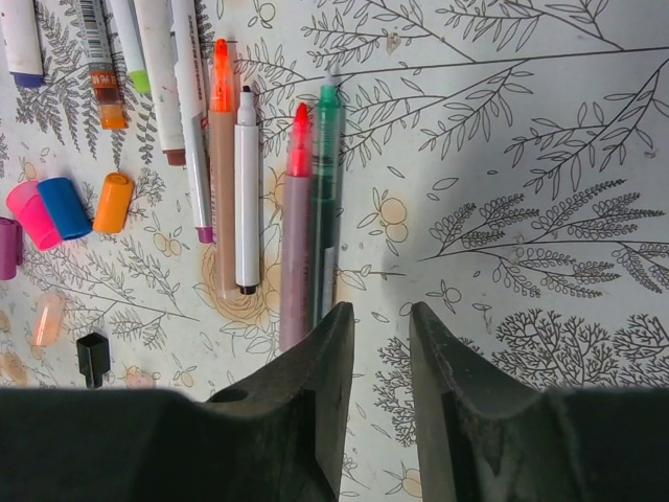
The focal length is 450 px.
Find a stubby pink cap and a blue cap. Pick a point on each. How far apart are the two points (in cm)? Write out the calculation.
Stubby pink cap: pixel (25, 204), depth ≈ 24.2 cm
Blue cap: pixel (56, 190), depth ≈ 23.3 cm
Gap across the image ≈ 2.4 cm
Depth gap = 24.2 - 23.3 = 0.9 cm
Distance = sqrt(gap across the image^2 + depth gap^2) = sqrt(2.4^2 + 0.9^2) = 2.6 cm
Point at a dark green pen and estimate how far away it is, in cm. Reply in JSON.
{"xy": [324, 190], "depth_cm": 16.8}
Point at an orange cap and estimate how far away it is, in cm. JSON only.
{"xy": [118, 187], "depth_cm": 21.5}
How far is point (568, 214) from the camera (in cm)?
13.8
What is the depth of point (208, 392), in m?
0.239
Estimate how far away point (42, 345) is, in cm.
30.7
